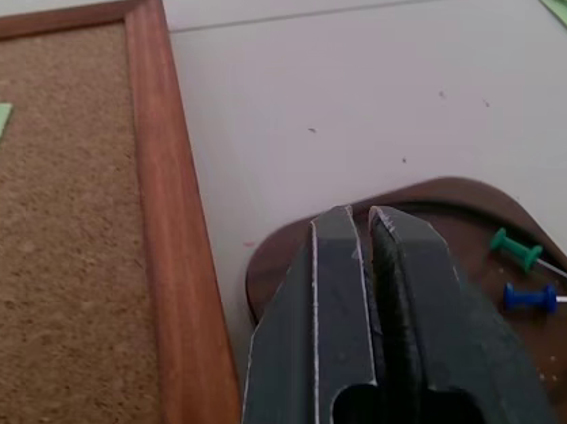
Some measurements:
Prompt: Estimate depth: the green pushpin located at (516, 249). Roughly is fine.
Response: 16 centimeters

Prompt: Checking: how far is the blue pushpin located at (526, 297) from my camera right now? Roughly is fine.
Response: 15 centimeters

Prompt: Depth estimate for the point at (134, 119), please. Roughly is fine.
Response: 20 centimeters

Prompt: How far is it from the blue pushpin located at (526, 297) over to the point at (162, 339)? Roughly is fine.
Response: 10 centimeters

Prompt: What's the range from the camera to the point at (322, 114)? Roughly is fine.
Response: 22 centimeters

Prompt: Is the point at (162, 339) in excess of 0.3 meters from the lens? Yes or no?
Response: No

